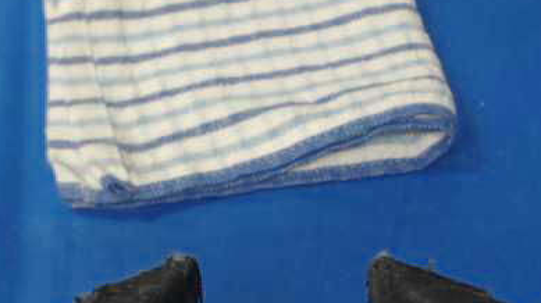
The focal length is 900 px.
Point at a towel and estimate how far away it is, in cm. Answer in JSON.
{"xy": [246, 66], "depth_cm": 43.4}
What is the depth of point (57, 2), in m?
0.449
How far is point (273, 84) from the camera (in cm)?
42.5
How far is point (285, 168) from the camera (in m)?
0.394
